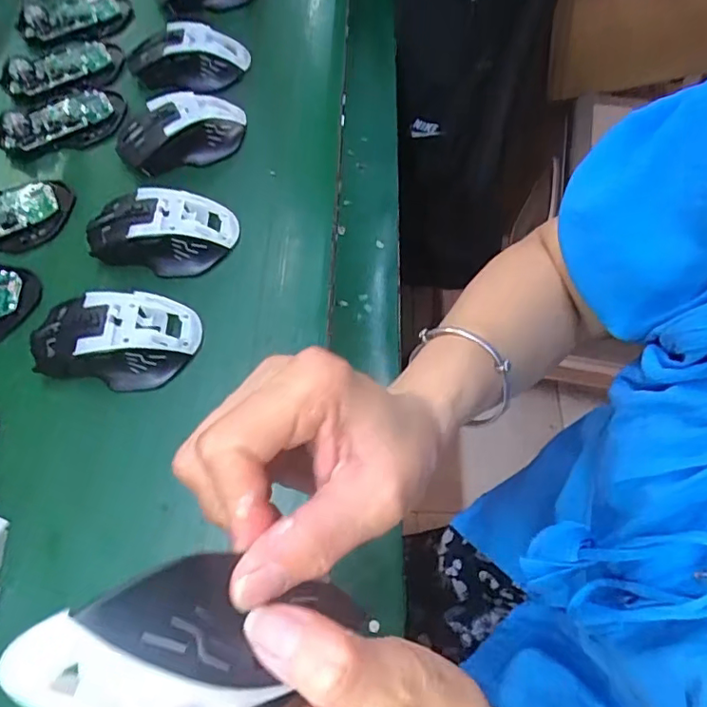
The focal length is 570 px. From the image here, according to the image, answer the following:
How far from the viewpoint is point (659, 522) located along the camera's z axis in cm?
26.5

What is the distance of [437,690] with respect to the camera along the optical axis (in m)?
0.180

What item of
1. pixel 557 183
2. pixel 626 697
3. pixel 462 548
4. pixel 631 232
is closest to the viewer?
pixel 631 232

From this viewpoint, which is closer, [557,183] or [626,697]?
[626,697]

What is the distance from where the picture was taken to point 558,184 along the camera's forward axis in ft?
3.628

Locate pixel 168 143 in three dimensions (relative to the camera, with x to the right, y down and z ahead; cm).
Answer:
(-15.9, -18.0, 48.9)

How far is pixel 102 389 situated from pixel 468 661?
13.85 inches

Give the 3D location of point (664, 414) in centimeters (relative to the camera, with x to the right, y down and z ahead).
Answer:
(14.3, 2.8, 26.1)

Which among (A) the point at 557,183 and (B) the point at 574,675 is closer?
(B) the point at 574,675

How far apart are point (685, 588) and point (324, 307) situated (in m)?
0.287

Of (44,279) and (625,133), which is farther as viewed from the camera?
(44,279)

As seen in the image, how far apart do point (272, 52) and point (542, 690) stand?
63.3 centimetres

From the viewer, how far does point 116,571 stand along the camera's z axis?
35.1 centimetres

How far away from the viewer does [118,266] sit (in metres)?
0.452

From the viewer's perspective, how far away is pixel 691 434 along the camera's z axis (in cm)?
24.7

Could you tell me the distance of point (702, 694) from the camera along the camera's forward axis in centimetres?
23.6

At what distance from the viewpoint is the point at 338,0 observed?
0.619 m

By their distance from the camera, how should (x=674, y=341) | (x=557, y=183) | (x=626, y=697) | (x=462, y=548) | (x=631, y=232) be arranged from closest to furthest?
(x=674, y=341) < (x=631, y=232) < (x=626, y=697) < (x=462, y=548) < (x=557, y=183)

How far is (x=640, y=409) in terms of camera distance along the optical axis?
0.280m

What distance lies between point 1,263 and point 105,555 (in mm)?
253

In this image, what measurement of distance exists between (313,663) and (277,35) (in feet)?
2.013

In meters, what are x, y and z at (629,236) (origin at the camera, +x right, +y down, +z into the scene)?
(0.135, -0.058, 0.279)

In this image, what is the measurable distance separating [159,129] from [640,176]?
1.254 ft
